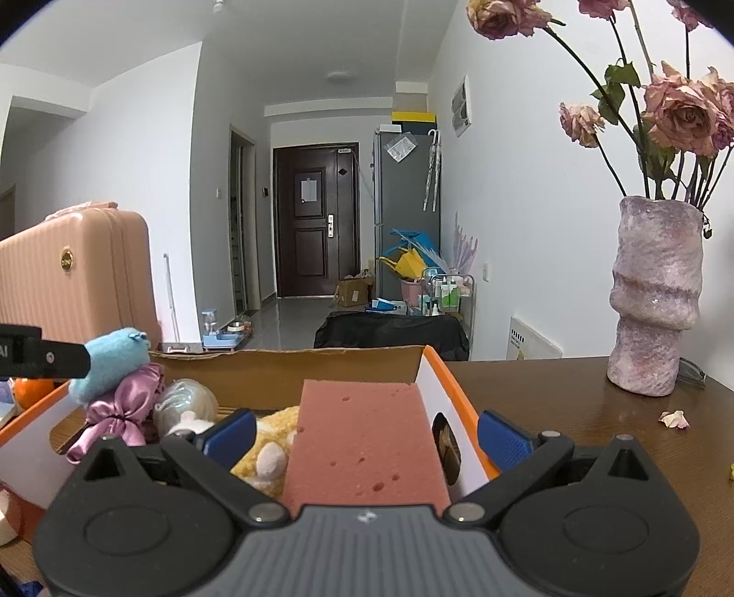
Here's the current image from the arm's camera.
When you look at this photo, can you tell me which of the two, pixel (539, 475) or pixel (575, 353), is positioned farther away from the camera that took it? Format: JSON -> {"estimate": "pixel (575, 353)"}
When you look at this photo, can you tell me which of the two, pixel (170, 235) or pixel (408, 412), is positioned farther away from the camera that took it? Format: JSON -> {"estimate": "pixel (170, 235)"}
When you look at this photo, can you tell me which of the two, pixel (271, 310) or pixel (208, 304), is positioned farther away from the camera that took it? Format: JSON -> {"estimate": "pixel (271, 310)"}
